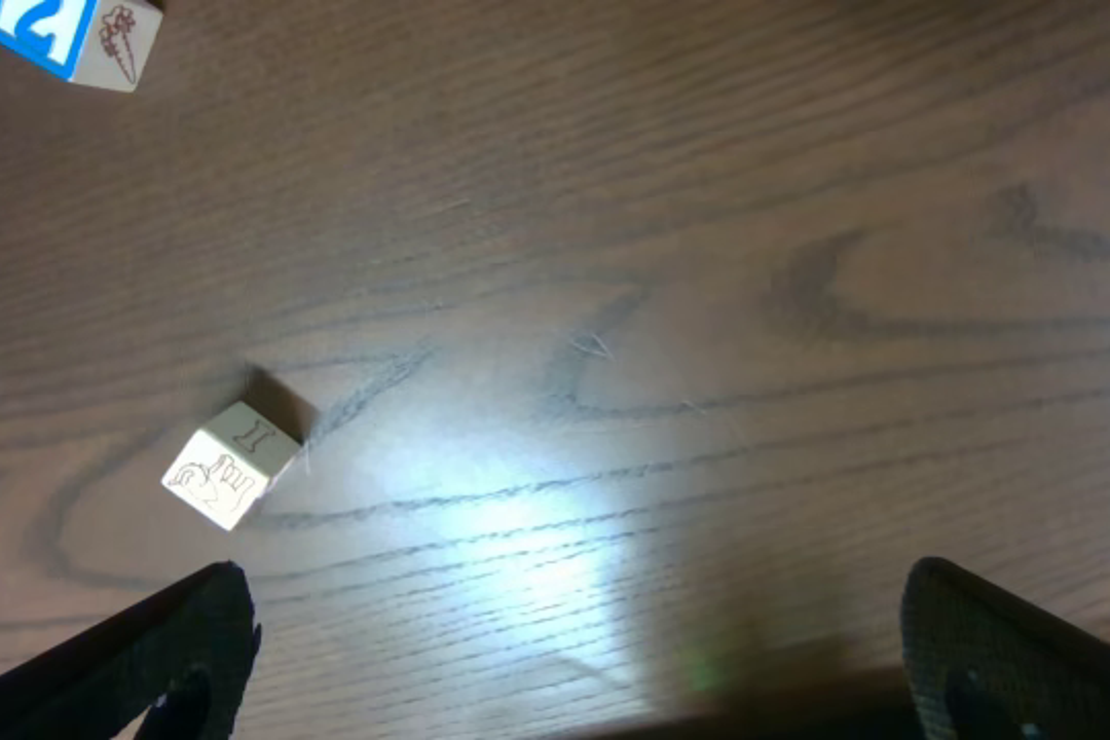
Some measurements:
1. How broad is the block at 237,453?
I'd put it at 3.1 cm.
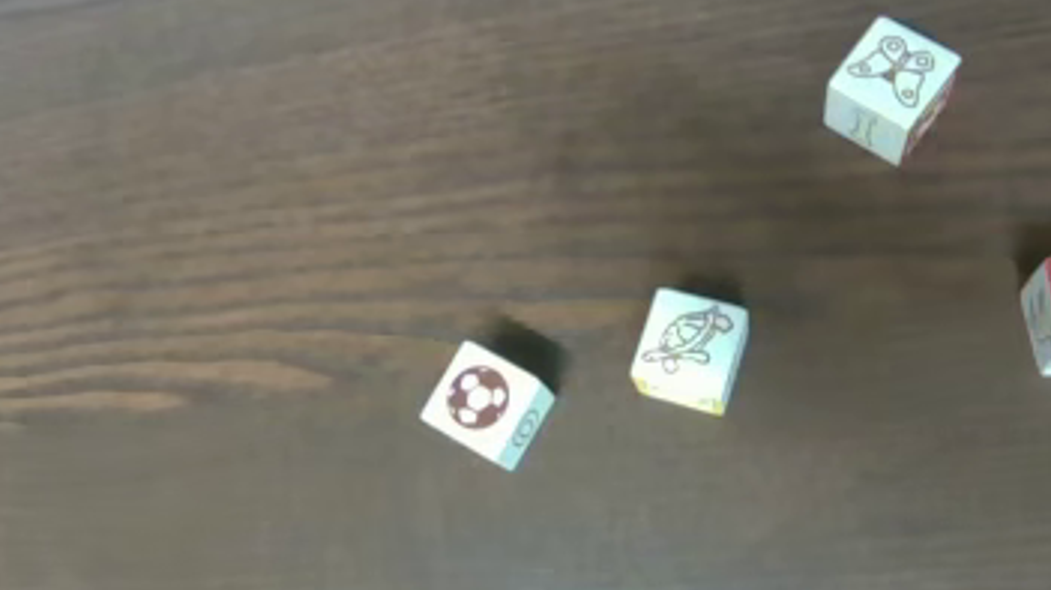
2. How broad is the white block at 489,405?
I'd put it at 3.6 cm.
